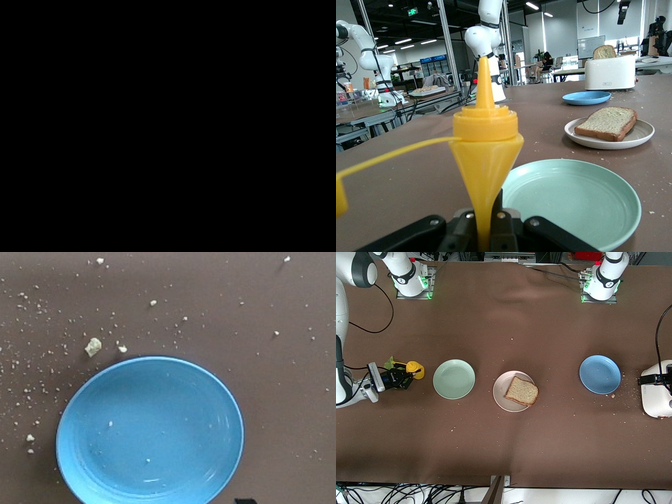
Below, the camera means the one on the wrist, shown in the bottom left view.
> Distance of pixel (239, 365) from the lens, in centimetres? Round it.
46 cm.
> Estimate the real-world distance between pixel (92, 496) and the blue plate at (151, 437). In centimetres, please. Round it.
9 cm.
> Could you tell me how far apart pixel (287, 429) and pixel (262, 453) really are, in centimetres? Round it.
4 cm.
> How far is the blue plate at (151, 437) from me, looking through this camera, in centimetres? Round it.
47 cm.
